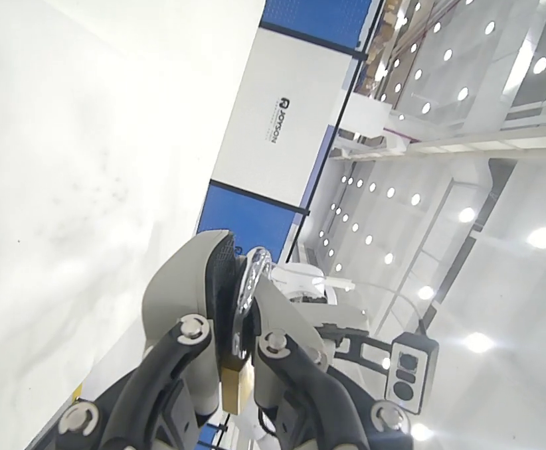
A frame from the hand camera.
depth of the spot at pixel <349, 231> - 1207 cm
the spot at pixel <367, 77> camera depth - 1229 cm
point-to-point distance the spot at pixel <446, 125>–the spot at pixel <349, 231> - 440 cm
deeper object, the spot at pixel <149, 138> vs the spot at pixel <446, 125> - the spot at pixel <446, 125>
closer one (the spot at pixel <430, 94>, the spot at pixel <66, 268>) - the spot at pixel <66, 268>
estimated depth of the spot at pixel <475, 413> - 714 cm
